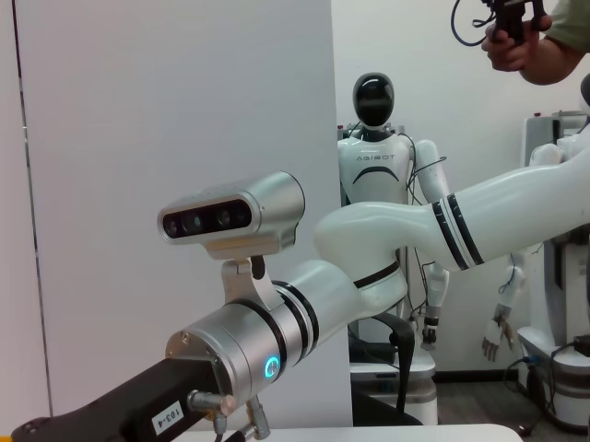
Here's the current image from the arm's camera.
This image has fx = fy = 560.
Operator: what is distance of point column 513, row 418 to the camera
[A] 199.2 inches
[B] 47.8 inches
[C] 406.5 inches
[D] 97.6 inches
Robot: [D] 97.6 inches
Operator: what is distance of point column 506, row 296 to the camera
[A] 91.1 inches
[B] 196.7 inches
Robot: [A] 91.1 inches
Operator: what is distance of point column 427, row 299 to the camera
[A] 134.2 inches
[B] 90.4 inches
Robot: [B] 90.4 inches
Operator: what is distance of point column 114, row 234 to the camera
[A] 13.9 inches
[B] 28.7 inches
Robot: [B] 28.7 inches
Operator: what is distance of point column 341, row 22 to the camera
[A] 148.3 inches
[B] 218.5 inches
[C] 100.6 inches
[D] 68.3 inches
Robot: [C] 100.6 inches
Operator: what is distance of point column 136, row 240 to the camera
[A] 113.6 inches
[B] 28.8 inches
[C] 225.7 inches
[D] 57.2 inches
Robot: [B] 28.8 inches
